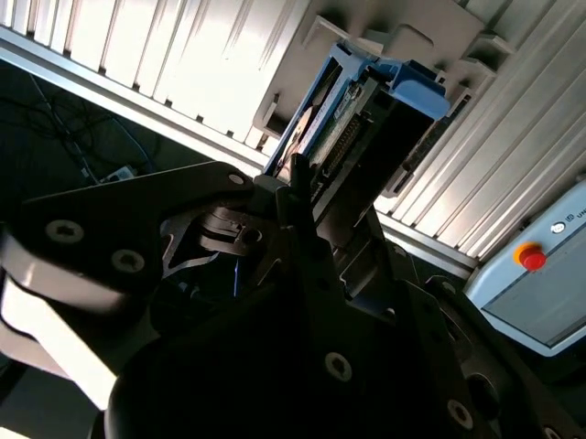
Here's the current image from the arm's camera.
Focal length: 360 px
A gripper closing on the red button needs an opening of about 3.0 centimeters.
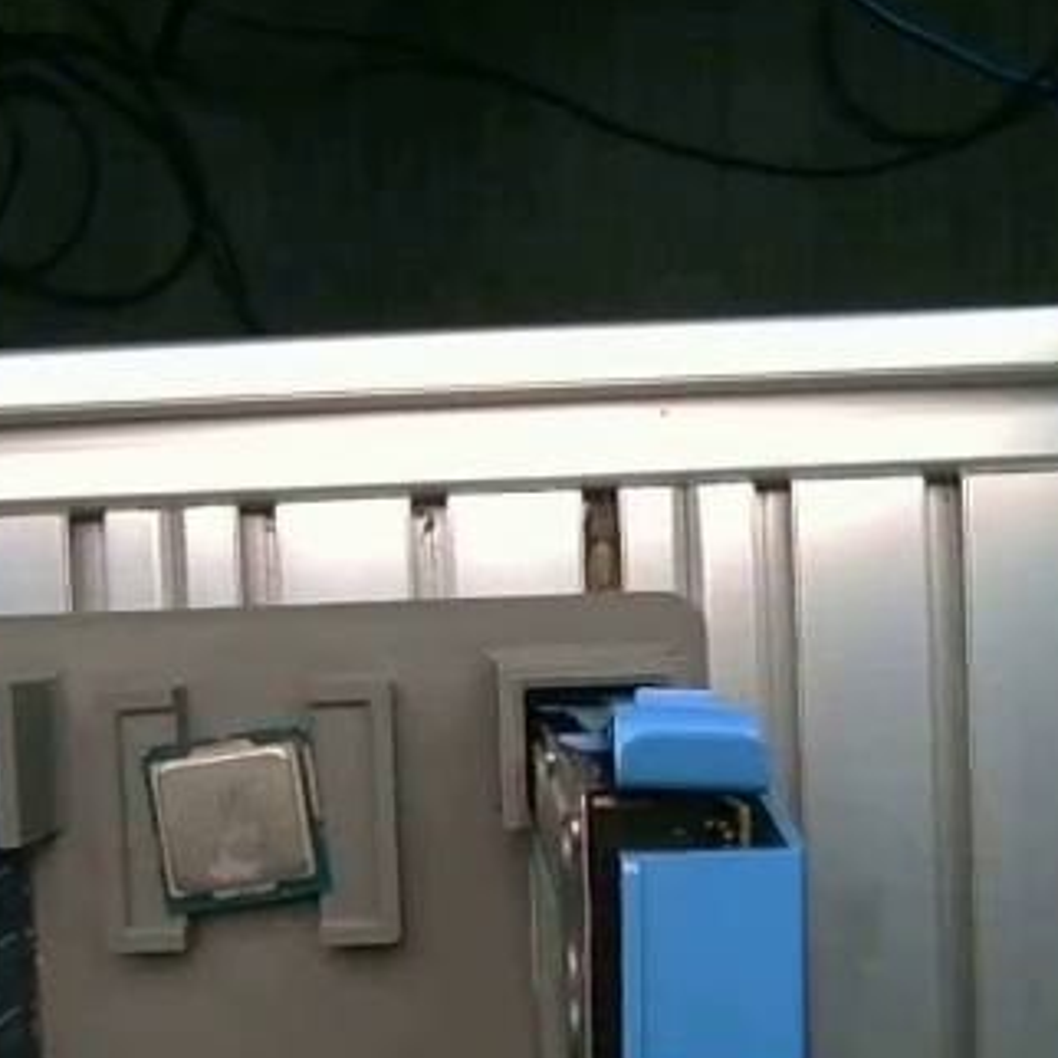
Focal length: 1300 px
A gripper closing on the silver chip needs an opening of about 3.3 centimeters.
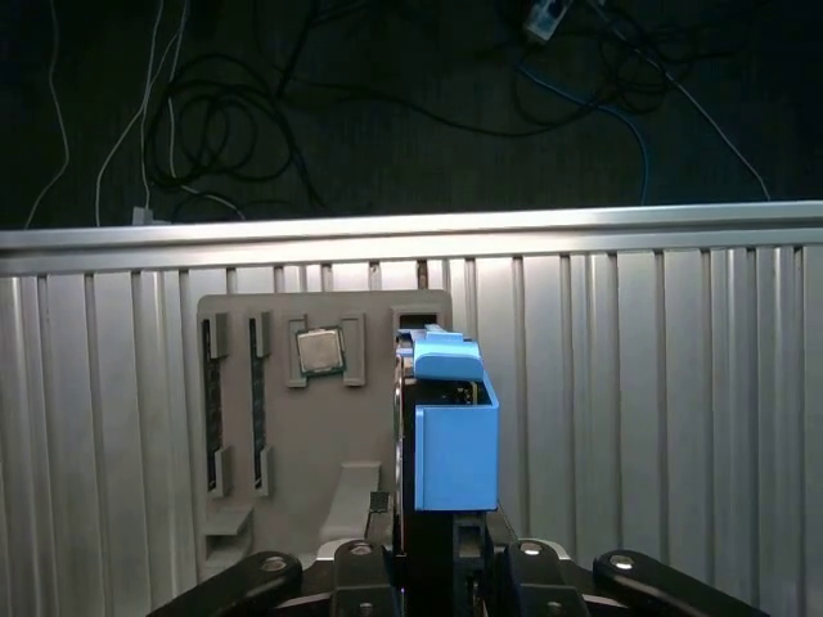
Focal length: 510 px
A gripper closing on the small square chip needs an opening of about 3.6 centimeters.
